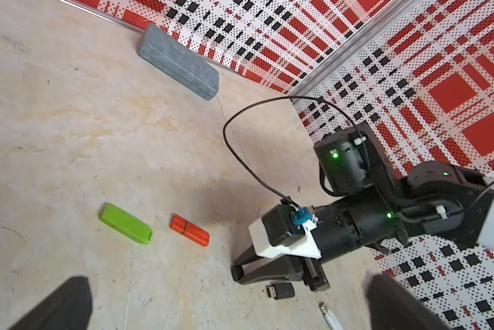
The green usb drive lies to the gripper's left.
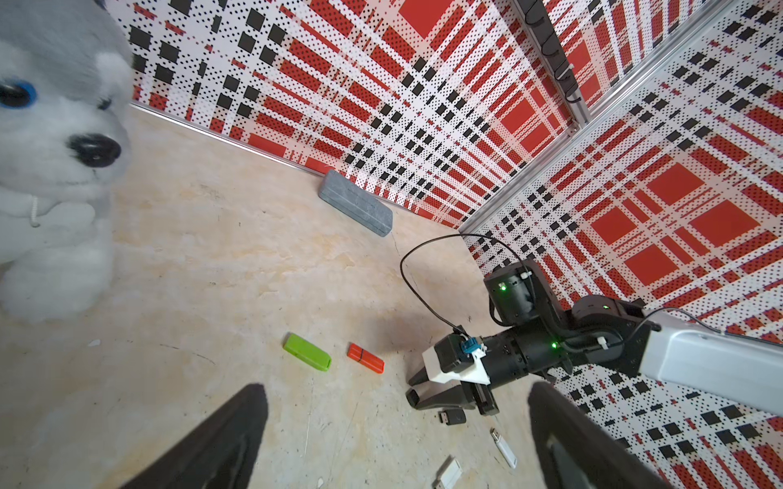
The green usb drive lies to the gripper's left.
